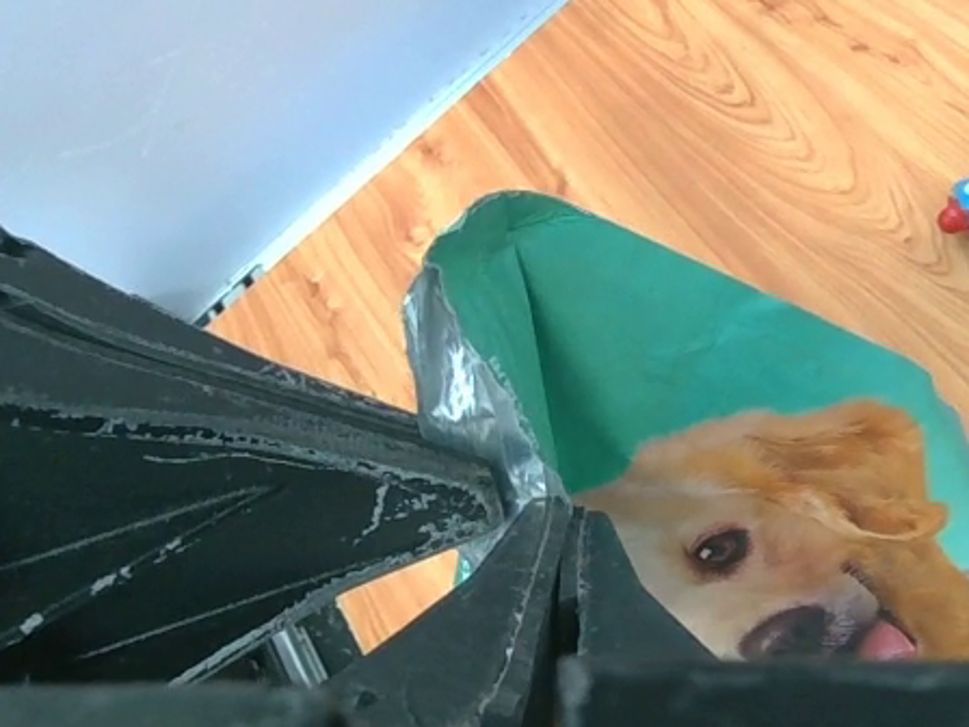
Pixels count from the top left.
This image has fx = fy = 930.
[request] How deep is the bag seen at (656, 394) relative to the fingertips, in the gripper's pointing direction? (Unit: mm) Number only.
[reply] 30
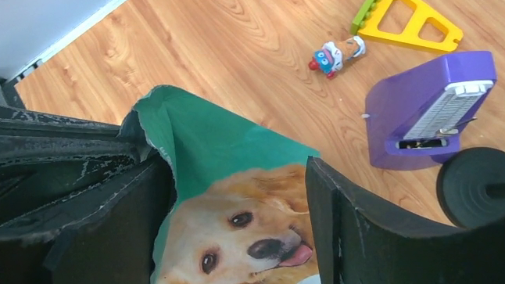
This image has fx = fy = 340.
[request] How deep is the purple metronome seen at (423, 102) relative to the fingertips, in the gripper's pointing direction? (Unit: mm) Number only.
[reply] 118
